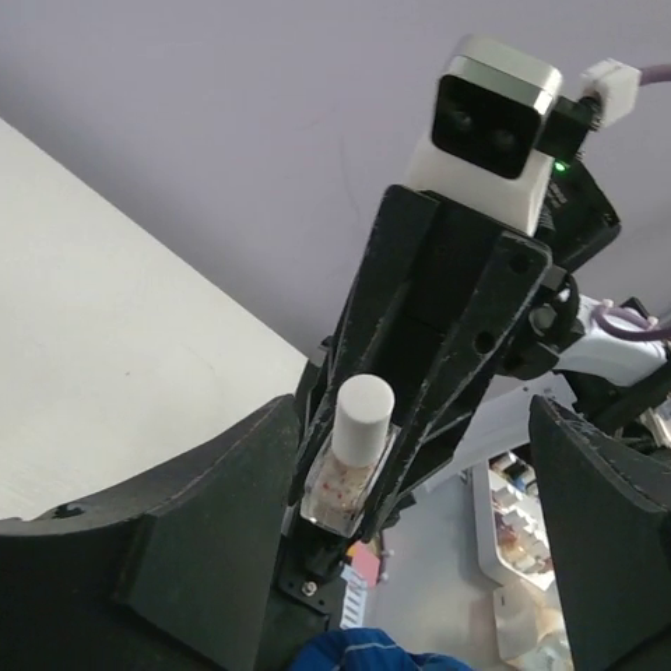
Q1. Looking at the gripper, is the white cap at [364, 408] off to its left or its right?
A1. Left, judging by the image.

